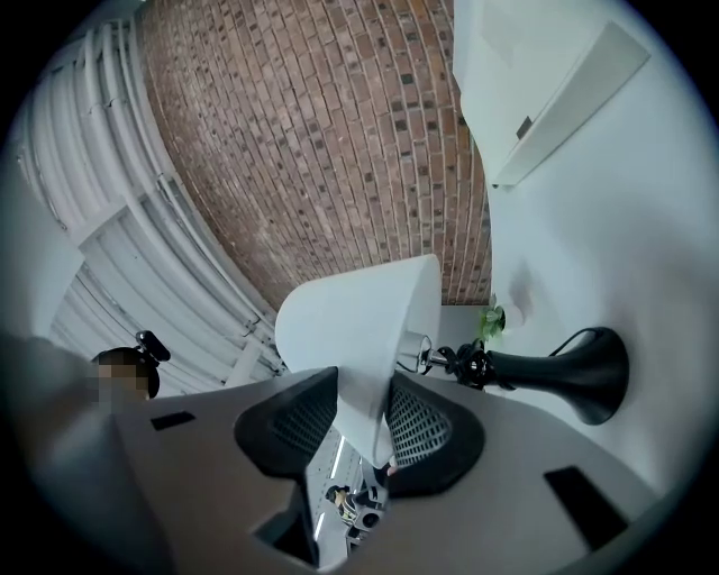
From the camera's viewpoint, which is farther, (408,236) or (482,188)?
(408,236)

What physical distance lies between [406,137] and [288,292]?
4.778 ft

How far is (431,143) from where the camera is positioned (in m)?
0.52

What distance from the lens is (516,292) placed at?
27.8 centimetres

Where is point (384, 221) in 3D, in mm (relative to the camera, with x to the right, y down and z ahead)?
(116, -320, 816)

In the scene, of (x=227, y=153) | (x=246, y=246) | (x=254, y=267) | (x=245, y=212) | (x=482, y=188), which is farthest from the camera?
(x=254, y=267)

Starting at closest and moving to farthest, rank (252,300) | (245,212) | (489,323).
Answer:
(489,323)
(245,212)
(252,300)

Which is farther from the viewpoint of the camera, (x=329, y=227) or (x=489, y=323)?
(x=329, y=227)

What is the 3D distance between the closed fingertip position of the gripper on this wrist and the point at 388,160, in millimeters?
771

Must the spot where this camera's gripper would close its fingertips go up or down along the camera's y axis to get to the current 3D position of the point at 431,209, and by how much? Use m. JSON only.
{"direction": "up", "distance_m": 0.404}

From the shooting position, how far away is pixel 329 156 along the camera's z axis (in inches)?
25.19

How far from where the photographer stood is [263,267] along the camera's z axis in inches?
52.33

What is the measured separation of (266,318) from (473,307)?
6.271 ft

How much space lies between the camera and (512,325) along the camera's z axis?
245 mm

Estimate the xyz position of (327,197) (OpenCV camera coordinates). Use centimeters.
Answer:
(-17.2, -44.5, 78.7)

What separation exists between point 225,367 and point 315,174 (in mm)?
2168

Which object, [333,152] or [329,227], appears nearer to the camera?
[333,152]

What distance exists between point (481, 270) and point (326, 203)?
93.8cm

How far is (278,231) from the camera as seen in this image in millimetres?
1013

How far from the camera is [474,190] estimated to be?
59.4 centimetres

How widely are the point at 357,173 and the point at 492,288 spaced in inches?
27.20

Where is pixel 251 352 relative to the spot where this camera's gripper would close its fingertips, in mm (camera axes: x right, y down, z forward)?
(-1323, 750, 1643)

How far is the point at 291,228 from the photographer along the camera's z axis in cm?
97.5

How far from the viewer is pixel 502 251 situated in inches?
13.08

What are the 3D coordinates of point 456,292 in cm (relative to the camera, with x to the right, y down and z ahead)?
(62.5, 4.7, 103.0)

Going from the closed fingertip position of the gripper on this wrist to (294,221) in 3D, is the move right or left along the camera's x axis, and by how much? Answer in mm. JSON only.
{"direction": "left", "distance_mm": 389}

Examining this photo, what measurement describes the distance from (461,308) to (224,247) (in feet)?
6.44
